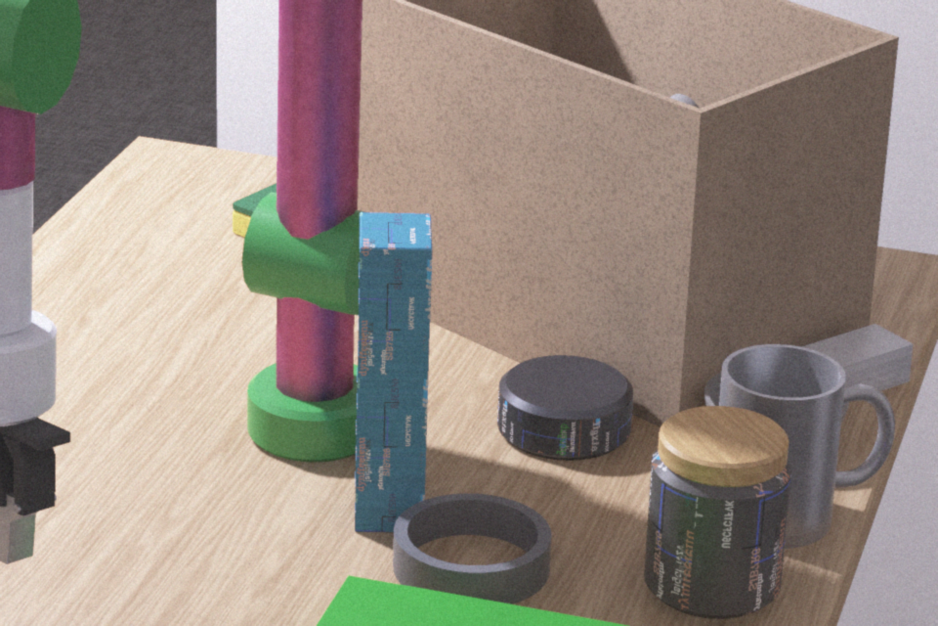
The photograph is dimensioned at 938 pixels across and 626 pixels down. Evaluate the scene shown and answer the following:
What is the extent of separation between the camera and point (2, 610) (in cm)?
164.6

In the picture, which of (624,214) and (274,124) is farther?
(274,124)

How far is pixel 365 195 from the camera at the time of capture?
2.007 metres

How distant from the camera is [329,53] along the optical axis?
1.714 m

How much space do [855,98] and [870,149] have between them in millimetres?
47

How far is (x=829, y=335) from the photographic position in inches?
76.99

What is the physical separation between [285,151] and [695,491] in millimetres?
329

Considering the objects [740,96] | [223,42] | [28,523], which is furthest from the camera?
[223,42]

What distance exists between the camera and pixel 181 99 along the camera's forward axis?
4.184 m

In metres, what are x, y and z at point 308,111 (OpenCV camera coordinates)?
(-0.095, -0.119, 1.730)

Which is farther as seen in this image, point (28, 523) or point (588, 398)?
point (588, 398)

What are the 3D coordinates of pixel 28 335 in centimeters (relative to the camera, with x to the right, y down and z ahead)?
(-21.5, 1.1, 143.3)

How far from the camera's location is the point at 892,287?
2.075 meters

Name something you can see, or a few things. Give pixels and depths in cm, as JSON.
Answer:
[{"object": "can", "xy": [565, 407], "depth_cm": 181.6}, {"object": "jar", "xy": [717, 512], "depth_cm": 162.7}]

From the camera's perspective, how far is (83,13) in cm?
449.0

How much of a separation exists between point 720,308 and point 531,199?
14.5 centimetres

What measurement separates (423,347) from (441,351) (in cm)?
27.3

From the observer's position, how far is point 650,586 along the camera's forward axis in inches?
66.02
